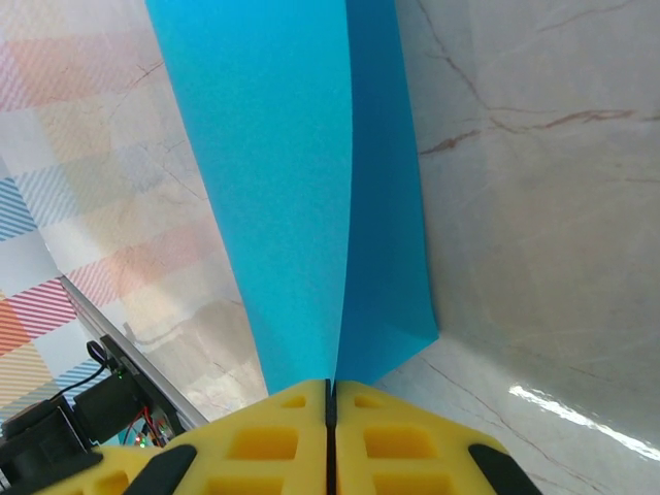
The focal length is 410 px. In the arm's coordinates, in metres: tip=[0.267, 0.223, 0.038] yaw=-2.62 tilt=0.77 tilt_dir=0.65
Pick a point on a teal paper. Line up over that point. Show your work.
Teal paper: at (292, 93)
Going straight down, the gripper lands at: (371, 366)
Offset right in the picture ≈ -0.033 m
Offset up in the picture ≈ 0.059 m
Picture right, in the arm's axes = (cos(yaw), sin(yaw)) = (cos(-2.62), sin(-2.62)) = (-0.867, -0.498)
Picture up, in the arm's axes = (-sin(yaw), cos(yaw)) = (0.498, -0.867)
Move = offset right × picture right + offset up × picture up = -0.033 × (-0.867, -0.498) + 0.059 × (0.498, -0.867) = (0.058, -0.035) m
Target = tip + move = (0.267, 0.223) + (0.058, -0.035) = (0.325, 0.188) m
Length of the move = √(0.058² + (-0.035)²) = 0.068 m
Lined up before moving (within 0.02 m)? 0.068 ≥ 0.02, so no
